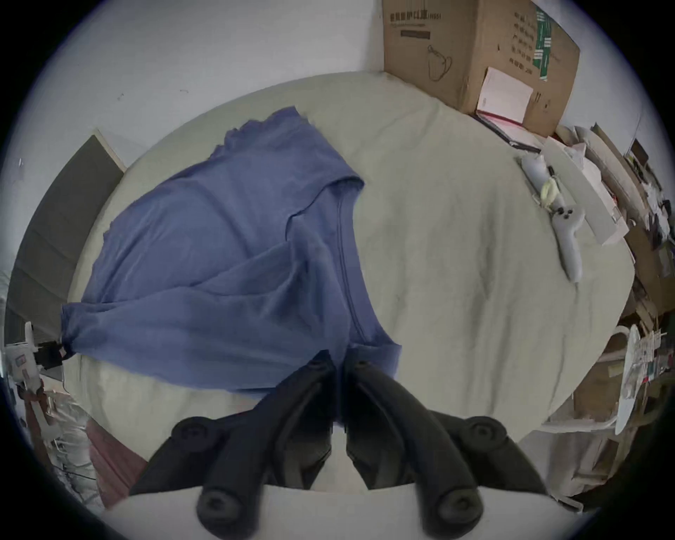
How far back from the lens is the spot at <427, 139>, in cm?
26.6 centimeters
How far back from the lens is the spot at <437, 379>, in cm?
13.2 centimeters
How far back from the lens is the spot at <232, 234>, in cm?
20.7 centimeters
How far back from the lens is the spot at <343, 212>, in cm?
20.1 centimeters
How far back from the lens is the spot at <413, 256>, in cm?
17.9 centimeters
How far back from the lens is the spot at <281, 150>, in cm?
26.1 centimeters
